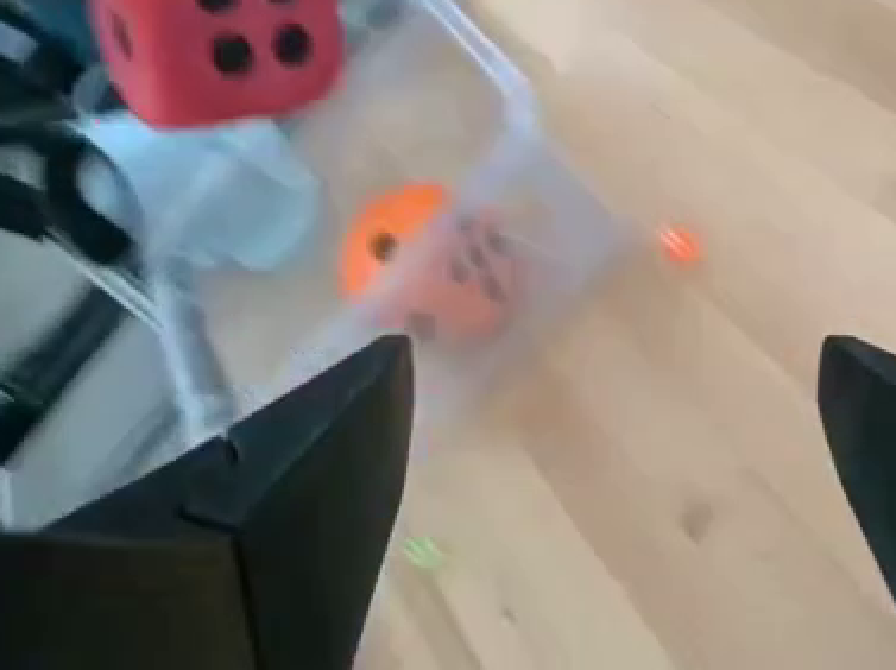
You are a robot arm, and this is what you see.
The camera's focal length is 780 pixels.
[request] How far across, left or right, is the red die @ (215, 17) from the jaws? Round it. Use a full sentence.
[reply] The left/right gap between the gripper fingers and the red die @ (215, 17) measures 14 centimetres to the left.
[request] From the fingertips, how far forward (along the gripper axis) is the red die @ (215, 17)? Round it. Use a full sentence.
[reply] In the pointing direction, the distance still to close between the jaws and the red die @ (215, 17) is 22 centimetres.
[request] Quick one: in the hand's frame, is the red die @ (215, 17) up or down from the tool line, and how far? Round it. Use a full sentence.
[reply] The gripper's vertical error to the red die @ (215, 17), expressed in its own frame, is 3 centimetres up.
